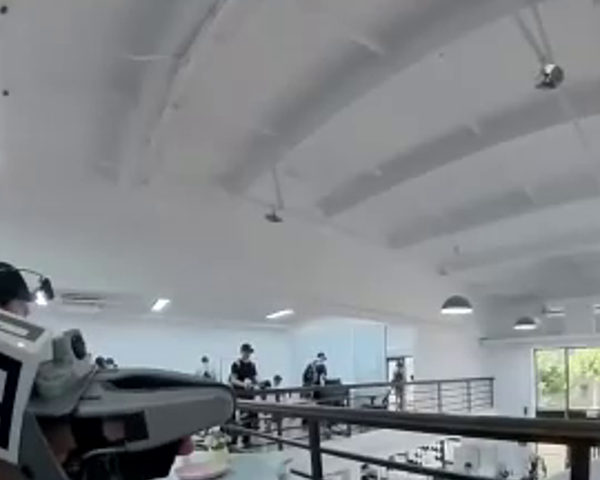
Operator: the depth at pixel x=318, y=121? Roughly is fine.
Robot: ~343 centimeters.
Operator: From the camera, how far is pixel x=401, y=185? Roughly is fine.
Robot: ~463 centimeters.
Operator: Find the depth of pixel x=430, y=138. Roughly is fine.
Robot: ~380 centimeters.
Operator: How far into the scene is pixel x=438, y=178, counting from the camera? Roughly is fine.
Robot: ~435 centimeters.
